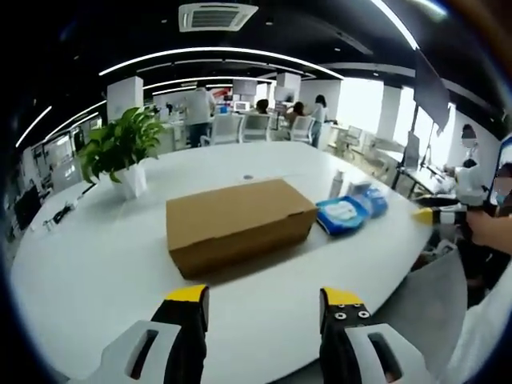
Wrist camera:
the closed brown cardboard shoe box measured width: 168 mm
the closed brown cardboard shoe box camera depth: 295 mm
